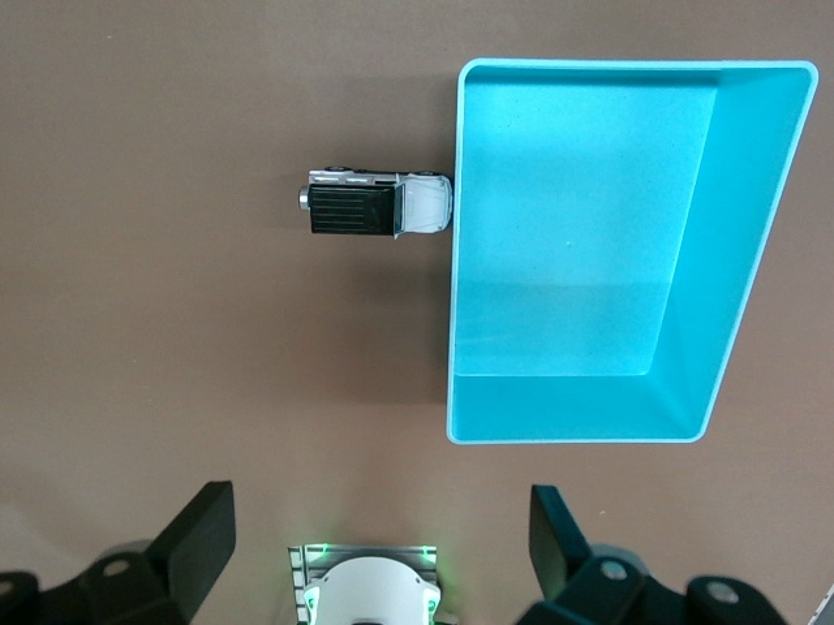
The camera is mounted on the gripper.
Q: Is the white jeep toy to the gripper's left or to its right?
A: Left
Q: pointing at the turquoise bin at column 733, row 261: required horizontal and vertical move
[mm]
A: 271 mm to the right, 74 mm up
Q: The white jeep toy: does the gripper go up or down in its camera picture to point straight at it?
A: Up
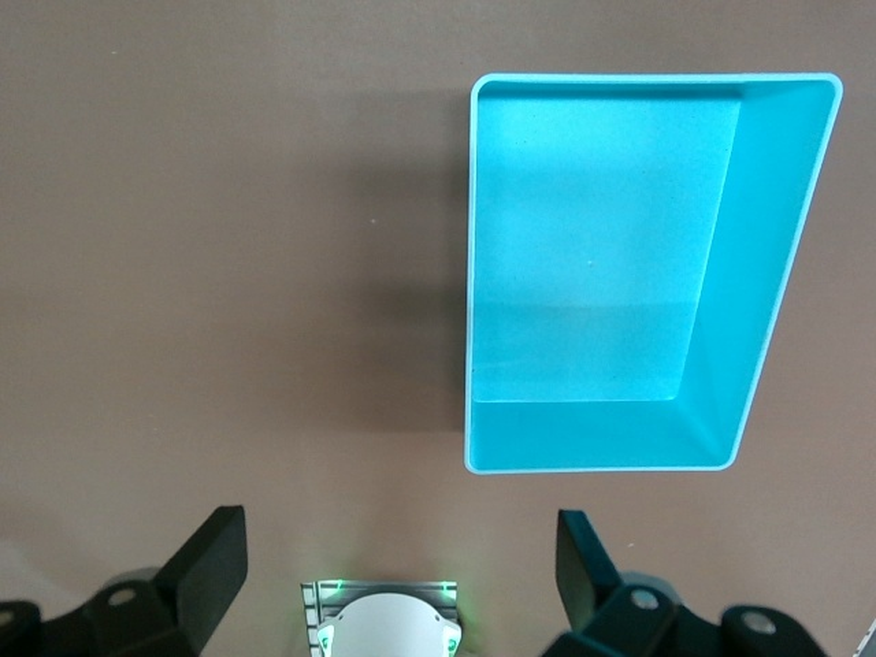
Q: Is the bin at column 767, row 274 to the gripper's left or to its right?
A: Right
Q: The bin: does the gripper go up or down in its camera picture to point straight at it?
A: Up
